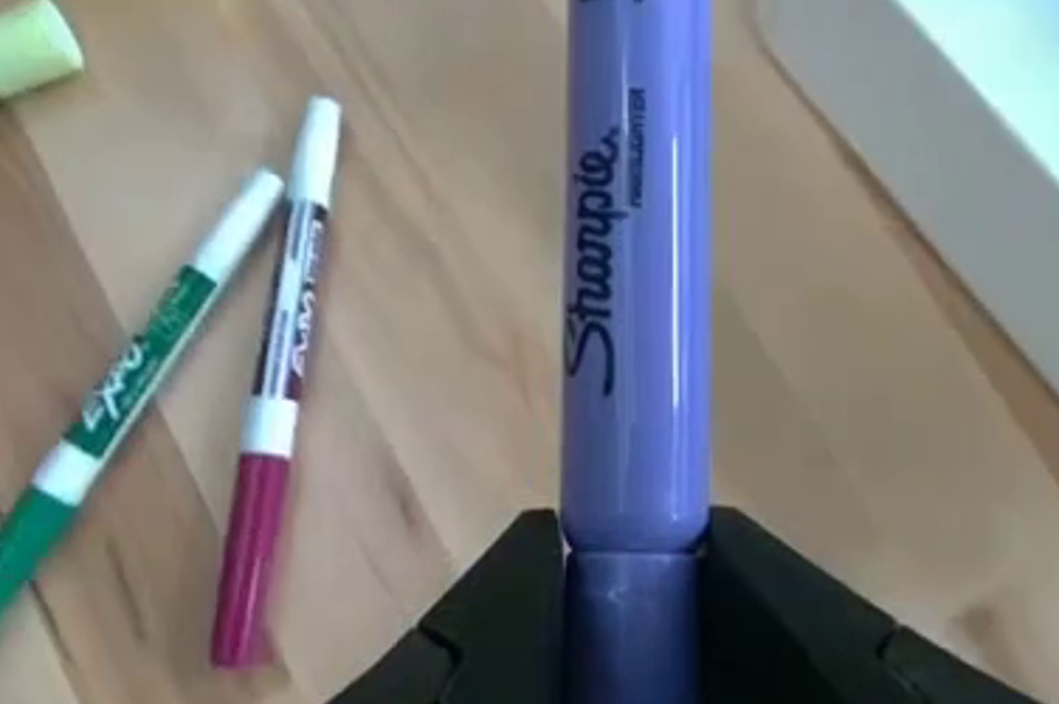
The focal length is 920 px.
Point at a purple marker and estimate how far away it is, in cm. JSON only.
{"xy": [637, 305], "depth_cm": 10.1}
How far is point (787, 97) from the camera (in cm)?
23.9
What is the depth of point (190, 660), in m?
0.206
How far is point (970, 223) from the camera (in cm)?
20.6
